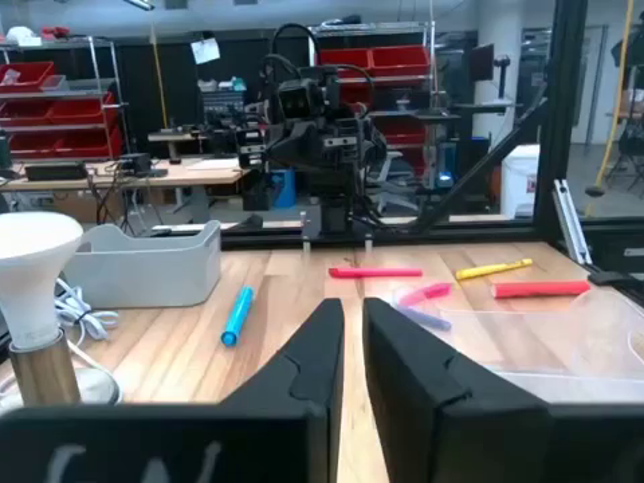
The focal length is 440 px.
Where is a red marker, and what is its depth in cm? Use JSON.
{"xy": [518, 289], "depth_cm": 55.3}
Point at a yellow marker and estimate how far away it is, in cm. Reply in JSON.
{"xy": [464, 274], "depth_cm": 61.4}
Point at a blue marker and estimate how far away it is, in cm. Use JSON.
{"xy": [247, 294], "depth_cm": 55.3}
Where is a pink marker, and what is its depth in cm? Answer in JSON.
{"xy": [342, 273], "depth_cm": 63.5}
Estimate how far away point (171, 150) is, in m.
4.486
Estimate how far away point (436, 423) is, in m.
0.060
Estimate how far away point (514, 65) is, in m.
3.967
